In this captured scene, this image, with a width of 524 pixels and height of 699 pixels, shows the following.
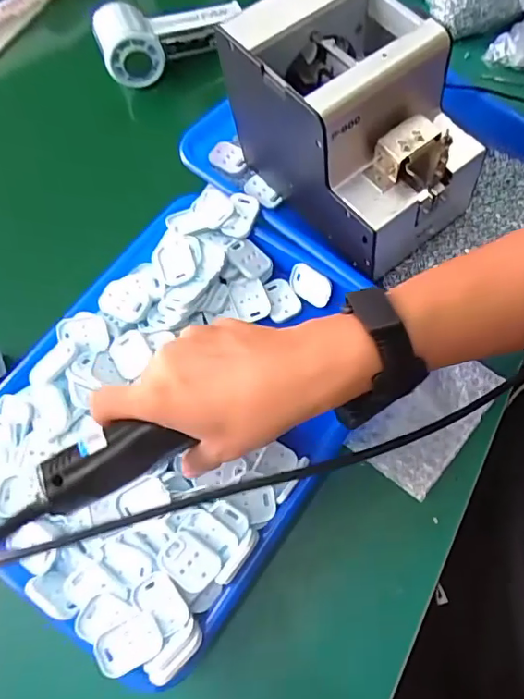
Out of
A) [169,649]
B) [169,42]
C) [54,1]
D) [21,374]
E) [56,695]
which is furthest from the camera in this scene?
[54,1]

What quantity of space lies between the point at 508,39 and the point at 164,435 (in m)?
0.541

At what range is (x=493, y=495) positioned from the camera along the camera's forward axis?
0.451 metres

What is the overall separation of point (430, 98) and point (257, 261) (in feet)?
0.636

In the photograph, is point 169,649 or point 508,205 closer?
point 169,649

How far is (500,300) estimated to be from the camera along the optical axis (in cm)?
29.7

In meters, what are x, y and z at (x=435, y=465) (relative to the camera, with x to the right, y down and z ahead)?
(0.137, 0.091, 0.389)

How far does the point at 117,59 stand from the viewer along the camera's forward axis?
56.2 centimetres

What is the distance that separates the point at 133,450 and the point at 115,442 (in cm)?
1.2

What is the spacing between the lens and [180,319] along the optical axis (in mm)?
450

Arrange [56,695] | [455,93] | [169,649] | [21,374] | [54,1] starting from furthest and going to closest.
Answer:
[54,1] > [455,93] > [21,374] > [56,695] > [169,649]

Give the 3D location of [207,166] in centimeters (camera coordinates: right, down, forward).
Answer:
(-4.6, -17.3, 52.1)

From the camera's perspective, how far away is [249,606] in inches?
15.59

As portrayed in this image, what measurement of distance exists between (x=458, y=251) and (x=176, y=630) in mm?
376

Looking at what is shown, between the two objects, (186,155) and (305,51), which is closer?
(305,51)

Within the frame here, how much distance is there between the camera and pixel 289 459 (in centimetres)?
40.8

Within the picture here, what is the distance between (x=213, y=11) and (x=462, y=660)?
69.8cm

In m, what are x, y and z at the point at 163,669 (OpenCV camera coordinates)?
(-0.060, 0.206, 0.344)

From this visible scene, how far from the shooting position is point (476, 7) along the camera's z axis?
533mm

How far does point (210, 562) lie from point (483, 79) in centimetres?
54.1

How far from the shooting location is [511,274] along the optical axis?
0.956 ft

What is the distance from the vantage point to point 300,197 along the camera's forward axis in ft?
1.597
